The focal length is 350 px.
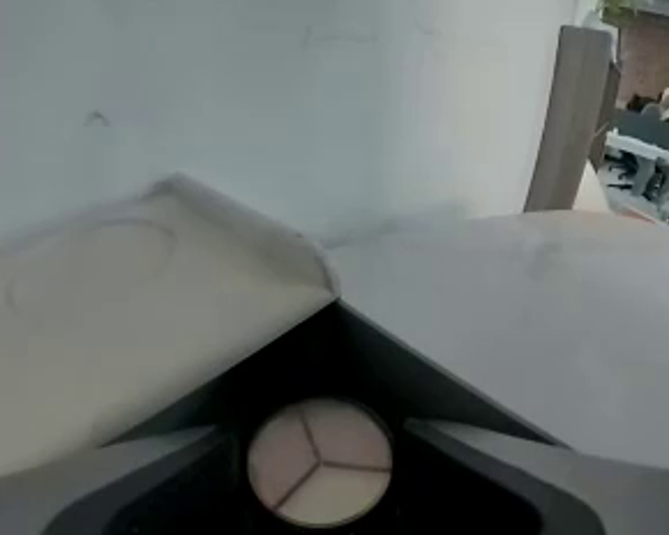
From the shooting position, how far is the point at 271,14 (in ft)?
0.652

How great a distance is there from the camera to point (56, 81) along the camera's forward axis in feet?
0.427

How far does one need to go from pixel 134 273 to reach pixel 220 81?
13.5cm

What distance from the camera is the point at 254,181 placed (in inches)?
9.68

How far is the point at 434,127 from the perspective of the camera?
40.3cm

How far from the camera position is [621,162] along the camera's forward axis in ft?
9.211

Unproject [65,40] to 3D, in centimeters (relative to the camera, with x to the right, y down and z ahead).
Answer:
(-13.1, -11.1, 12.4)

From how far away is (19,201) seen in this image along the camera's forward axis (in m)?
0.139

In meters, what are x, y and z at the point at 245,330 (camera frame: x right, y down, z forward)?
(-0.031, 0.022, 0.117)

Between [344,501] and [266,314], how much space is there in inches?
2.57

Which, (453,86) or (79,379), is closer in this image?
(79,379)

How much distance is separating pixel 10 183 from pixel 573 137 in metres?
1.038

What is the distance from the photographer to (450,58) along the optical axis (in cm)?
37.4

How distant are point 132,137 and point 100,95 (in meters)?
0.029

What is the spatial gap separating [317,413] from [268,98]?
0.691ft

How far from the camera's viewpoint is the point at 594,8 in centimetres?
75.6

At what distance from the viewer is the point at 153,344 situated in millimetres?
106

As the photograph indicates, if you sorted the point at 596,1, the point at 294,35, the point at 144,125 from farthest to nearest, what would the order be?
the point at 596,1
the point at 294,35
the point at 144,125

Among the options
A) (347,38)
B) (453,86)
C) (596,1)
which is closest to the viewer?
(347,38)

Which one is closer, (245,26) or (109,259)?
(109,259)

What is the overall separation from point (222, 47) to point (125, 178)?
0.100 meters

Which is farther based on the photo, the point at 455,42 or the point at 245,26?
the point at 455,42

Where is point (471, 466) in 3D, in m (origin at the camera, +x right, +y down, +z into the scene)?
(0.029, 0.042, 0.065)
